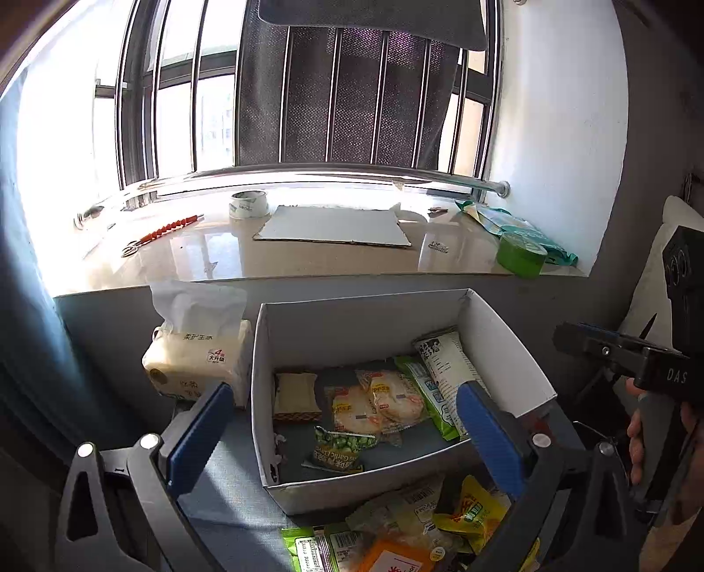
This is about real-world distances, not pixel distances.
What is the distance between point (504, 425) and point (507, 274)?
437 mm

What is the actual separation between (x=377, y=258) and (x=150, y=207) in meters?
0.737

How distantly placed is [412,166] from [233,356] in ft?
2.342

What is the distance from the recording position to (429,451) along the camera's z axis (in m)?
0.279

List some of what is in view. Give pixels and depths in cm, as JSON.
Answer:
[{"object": "windowsill", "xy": [308, 259], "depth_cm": 39.7}, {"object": "green pea bag", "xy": [341, 449], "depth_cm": 24.9}, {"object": "white box", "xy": [501, 342], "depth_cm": 30.1}, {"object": "tissue pack", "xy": [198, 356], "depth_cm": 27.3}, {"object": "table", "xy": [229, 484], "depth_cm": 22.5}]

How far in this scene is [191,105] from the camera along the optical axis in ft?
1.574

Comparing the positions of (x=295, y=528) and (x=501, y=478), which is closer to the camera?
(x=501, y=478)

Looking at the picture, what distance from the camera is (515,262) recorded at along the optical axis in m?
0.421

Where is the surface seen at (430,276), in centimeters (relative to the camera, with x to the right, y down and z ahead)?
(12.6, -4.3, 39.5)

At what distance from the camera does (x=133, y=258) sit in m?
0.377

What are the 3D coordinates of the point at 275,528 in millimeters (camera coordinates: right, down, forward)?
(-71, 223, 194)

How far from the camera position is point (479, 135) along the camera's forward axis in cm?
72.5

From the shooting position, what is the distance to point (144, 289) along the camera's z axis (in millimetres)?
312

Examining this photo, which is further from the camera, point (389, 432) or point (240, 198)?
point (240, 198)

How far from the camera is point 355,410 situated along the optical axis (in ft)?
0.996

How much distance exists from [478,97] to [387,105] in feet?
1.206

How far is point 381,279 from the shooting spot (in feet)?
1.253

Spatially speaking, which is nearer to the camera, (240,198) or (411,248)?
(411,248)
